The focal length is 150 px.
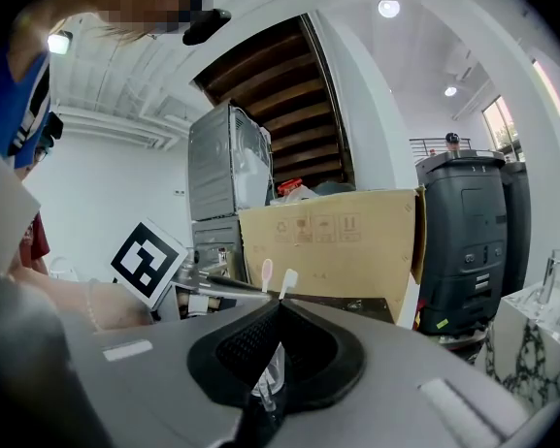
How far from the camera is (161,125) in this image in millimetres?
1556

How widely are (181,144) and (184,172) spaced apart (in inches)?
21.01

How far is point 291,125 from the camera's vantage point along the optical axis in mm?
1598

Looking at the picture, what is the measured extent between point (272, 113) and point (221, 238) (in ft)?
5.192

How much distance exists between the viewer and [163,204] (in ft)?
6.649

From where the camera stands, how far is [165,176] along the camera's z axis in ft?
6.696

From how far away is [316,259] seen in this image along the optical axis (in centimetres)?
38.3

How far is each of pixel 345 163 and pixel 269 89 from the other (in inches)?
55.33

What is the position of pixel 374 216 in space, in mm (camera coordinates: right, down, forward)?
(218, -17, 305)

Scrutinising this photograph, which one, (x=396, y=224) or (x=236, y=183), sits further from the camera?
(x=236, y=183)

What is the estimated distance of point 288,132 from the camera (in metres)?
1.743

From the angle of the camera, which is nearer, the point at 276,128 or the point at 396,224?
the point at 396,224

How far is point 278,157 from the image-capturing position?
2.131 metres

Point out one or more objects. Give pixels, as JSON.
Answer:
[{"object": "cup", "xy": [268, 370]}]

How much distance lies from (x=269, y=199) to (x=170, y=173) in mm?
2164

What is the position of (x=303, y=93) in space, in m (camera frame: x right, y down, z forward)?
(0.241, -1.375, 1.230)

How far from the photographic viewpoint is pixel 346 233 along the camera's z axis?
0.336 meters

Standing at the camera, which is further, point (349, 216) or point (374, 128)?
point (374, 128)
